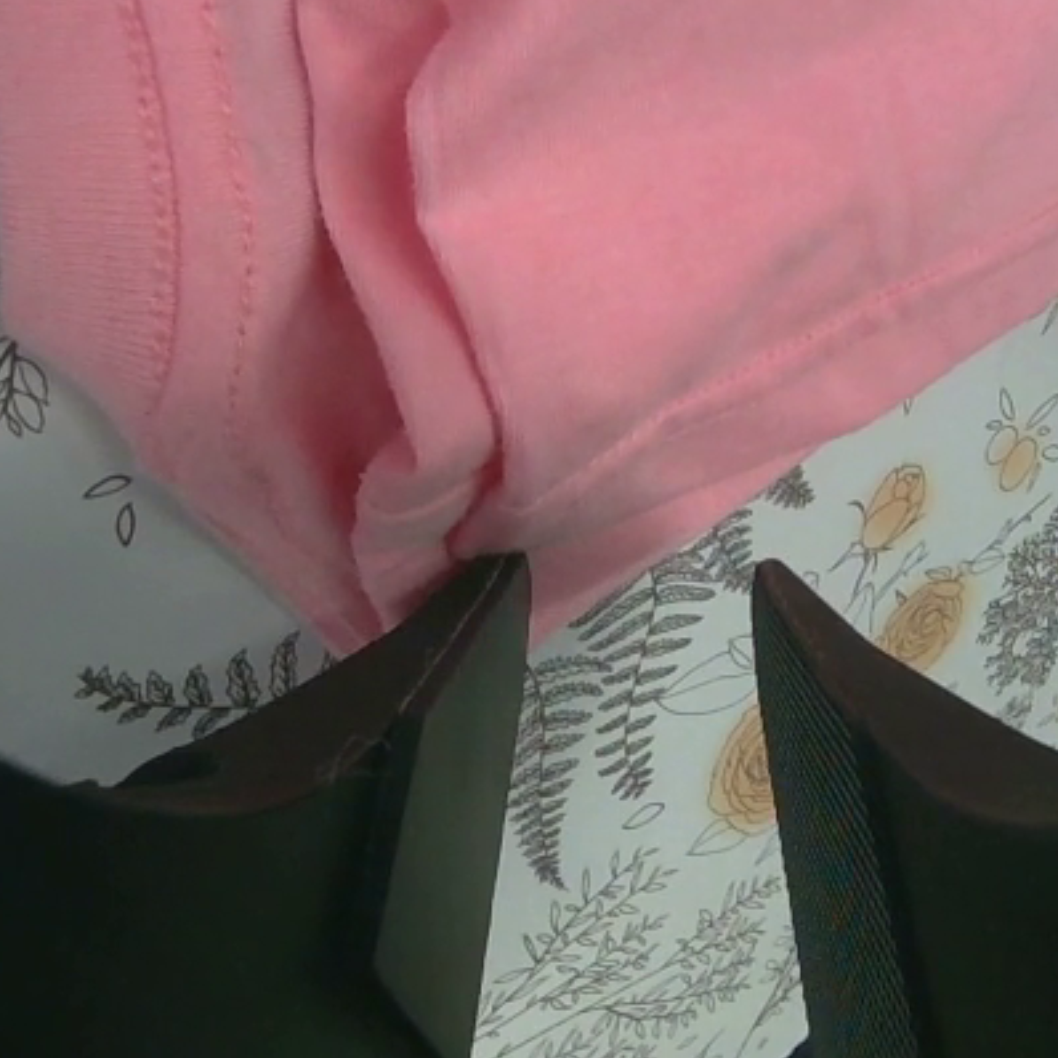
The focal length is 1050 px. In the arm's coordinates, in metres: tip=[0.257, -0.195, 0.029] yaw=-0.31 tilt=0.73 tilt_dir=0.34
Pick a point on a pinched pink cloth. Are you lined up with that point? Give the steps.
Pinched pink cloth: at (493, 174)
Going straight down, the gripper lands at: (605, 556)
Offset right in the picture: about -0.023 m
Offset up in the picture: about 0.061 m
Picture right, in the arm's axes = (cos(yaw), sin(yaw)) = (cos(-0.31), sin(-0.31)) = (0.952, -0.305)
Picture up, in the arm's axes = (-sin(yaw), cos(yaw)) = (0.305, 0.952)
Move = offset right * picture right + offset up * picture up = -0.023 * (0.952, -0.305) + 0.061 * (0.305, 0.952) = (-0.003, 0.065) m
Goal = tip + move = (0.257, -0.195) + (-0.003, 0.065) = (0.254, -0.130) m
Length of the move = sqrt((-0.003)^2 + 0.065^2) = 0.065 m
Lined up (within 0.02 m)? 0.065 >= 0.02, so no
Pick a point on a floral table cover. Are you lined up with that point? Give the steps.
Floral table cover: at (1048, 527)
Going straight down, the gripper lands at: (605, 556)
Offset right in the picture: about 0.129 m
Offset up in the picture: about -0.044 m (measured parallel to the ground, though from here the point appears above the landing spot)
Picture right, in the arm's axes = (cos(yaw), sin(yaw)) = (cos(-0.31), sin(-0.31)) = (0.952, -0.305)
Picture up, in the arm's axes = (-sin(yaw), cos(yaw)) = (0.305, 0.952)
Move = offset right * picture right + offset up * picture up = 0.129 * (0.952, -0.305) + (-0.044) * (0.305, 0.952) = (0.109, -0.081) m
Goal = tip + move = (0.257, -0.195) + (0.109, -0.081) = (0.366, -0.276) m
Length of the move = sqrt(0.109^2 + (-0.081)^2) = 0.136 m
Lined up (within 0.02 m)? 0.136 >= 0.02, so no
